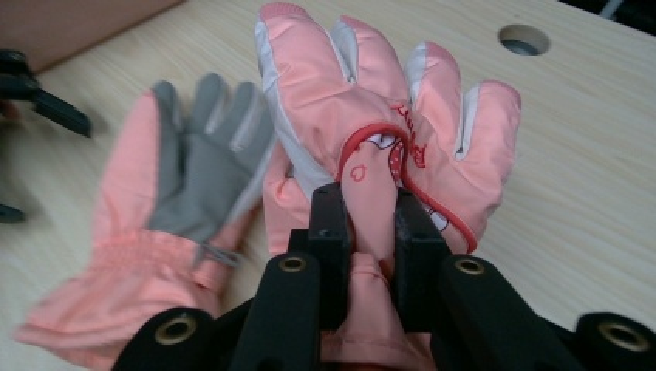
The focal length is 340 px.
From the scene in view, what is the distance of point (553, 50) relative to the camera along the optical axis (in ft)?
1.032

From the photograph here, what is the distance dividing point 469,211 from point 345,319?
0.057m

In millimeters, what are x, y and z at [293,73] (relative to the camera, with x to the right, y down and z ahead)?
(-12, -38, 115)

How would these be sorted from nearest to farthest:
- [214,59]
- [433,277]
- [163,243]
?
[433,277] → [163,243] → [214,59]

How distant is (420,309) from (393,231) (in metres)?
0.020

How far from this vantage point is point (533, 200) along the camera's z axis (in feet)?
0.787

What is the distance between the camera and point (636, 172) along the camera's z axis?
245 millimetres

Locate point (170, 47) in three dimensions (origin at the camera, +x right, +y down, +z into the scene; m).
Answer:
(-0.157, -0.139, 0.336)

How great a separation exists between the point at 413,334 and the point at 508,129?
3.41 inches

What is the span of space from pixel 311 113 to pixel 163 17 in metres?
0.346

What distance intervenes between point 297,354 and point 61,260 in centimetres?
25.6

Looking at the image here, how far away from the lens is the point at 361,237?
0.090 metres

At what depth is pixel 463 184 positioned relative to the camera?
112mm

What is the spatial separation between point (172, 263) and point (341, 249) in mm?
145

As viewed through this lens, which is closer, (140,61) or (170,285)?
(170,285)

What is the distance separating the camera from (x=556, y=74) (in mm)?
298

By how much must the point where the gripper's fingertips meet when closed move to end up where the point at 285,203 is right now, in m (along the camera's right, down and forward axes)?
(-0.025, 0.001, 0.022)

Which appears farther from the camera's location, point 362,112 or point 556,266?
point 556,266

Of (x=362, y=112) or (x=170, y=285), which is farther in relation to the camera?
(x=170, y=285)

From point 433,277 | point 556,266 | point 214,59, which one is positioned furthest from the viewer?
point 214,59

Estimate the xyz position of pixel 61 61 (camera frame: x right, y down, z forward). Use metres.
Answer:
(-0.262, -0.122, 0.328)

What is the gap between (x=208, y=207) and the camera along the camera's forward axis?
0.681 feet

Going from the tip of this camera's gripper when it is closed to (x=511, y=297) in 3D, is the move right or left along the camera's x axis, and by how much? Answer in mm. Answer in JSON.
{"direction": "right", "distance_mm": 24}

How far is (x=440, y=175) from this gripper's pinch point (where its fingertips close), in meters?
0.031

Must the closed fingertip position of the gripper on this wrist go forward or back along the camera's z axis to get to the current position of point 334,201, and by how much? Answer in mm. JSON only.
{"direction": "back", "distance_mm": 22}

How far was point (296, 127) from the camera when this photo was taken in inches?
4.36

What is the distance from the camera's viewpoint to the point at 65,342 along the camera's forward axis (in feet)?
0.524
